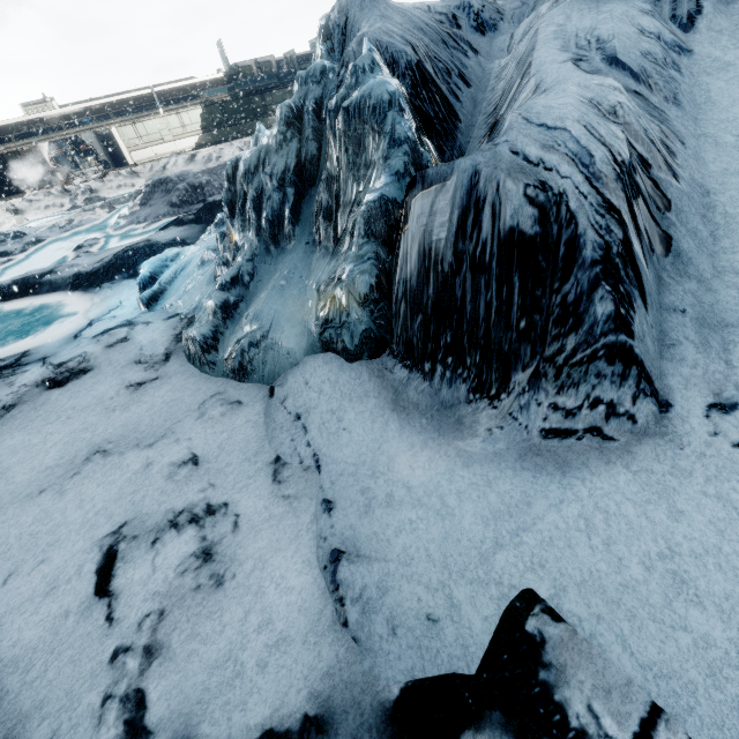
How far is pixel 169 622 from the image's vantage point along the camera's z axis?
12.4 feet

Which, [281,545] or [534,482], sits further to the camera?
[281,545]

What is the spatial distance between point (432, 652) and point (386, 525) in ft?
3.88

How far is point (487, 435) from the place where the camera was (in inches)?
162

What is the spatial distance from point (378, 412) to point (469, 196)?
2888 millimetres

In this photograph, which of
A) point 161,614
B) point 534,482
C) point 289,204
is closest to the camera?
point 534,482

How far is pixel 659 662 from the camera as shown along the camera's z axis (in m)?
2.51

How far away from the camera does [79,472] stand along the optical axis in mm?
5867

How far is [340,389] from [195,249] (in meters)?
8.80

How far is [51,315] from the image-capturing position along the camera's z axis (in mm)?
12148

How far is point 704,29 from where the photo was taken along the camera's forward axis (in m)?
5.21

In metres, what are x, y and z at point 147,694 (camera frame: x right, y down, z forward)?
(-1.99, 2.91, 3.31)

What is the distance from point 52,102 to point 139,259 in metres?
32.0

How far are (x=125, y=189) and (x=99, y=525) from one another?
3116 centimetres

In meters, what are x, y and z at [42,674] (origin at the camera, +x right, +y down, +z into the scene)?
(-3.24, 3.03, 3.66)

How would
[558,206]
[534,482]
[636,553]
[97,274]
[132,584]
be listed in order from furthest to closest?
[97,274] → [132,584] → [534,482] → [558,206] → [636,553]

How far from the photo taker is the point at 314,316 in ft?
20.0

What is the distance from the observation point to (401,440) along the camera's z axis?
4.76 metres

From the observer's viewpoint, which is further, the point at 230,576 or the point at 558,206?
the point at 230,576

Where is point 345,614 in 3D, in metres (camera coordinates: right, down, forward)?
(-0.22, 2.32, 3.50)

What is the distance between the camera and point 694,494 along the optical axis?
2910 mm

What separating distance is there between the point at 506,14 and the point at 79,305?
47.6 feet

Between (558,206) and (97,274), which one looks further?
(97,274)
